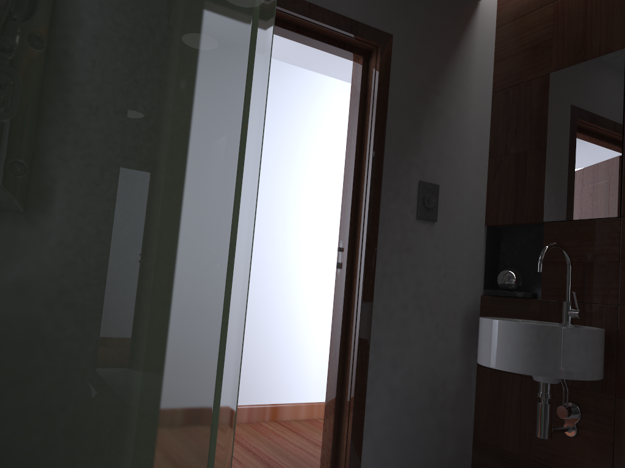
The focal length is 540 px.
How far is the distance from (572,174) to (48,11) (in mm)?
1918

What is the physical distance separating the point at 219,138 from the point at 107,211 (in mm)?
257

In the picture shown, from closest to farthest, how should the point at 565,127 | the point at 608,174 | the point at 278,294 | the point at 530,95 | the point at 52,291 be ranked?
the point at 52,291 < the point at 608,174 < the point at 565,127 < the point at 530,95 < the point at 278,294

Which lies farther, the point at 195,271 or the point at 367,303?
the point at 367,303

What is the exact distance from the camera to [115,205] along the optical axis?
3.14ft

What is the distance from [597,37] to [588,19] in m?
0.10

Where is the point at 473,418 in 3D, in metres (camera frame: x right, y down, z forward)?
(0.72, 0.82, 2.41)

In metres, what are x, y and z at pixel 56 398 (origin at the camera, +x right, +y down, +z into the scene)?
(-0.42, 0.27, 0.90)

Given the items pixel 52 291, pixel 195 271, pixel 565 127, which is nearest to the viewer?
pixel 52 291

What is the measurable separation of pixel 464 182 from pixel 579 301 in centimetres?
70

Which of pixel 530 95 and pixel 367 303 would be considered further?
pixel 530 95

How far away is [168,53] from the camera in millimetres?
1014

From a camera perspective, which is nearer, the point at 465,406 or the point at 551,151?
the point at 551,151

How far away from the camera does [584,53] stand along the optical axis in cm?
216

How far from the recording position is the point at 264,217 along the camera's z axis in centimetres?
368

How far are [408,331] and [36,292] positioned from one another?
1.63 meters

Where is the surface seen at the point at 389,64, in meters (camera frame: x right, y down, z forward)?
(0.32, -0.71, 2.25)

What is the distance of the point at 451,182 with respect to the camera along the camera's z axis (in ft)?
7.88

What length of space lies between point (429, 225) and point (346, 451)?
980 mm

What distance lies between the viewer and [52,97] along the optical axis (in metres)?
0.91

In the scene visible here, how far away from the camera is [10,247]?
87 centimetres

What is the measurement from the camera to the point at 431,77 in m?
2.36

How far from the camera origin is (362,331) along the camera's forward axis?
6.96 feet
